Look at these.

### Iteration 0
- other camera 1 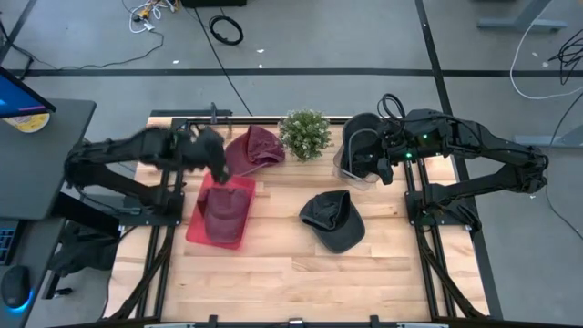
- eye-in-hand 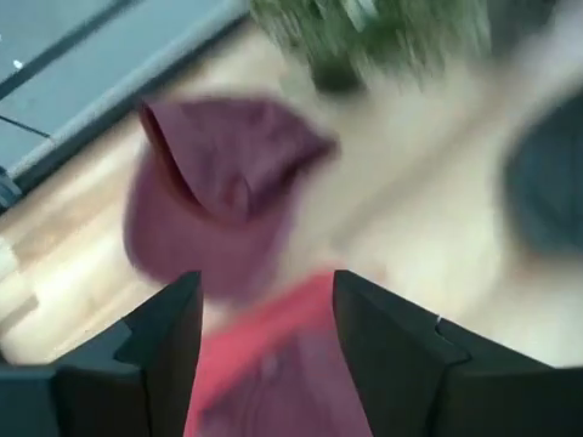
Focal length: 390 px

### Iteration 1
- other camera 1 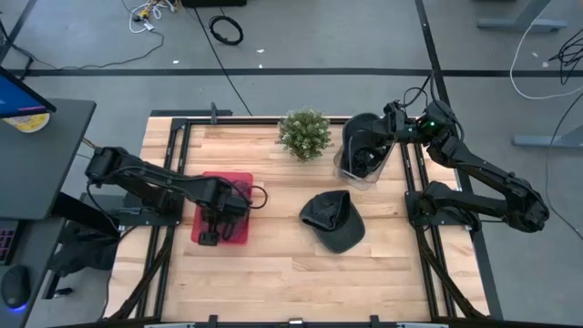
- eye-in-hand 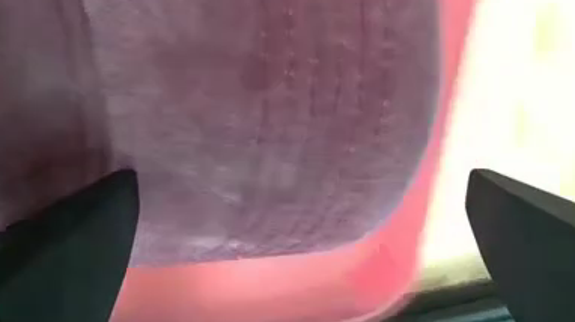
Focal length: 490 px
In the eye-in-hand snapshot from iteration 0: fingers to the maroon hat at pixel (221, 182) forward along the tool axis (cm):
30.2
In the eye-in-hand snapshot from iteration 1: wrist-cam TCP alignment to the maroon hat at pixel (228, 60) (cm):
left: 1.8, up: 2.9
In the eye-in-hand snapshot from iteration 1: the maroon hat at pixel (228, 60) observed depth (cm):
10.6
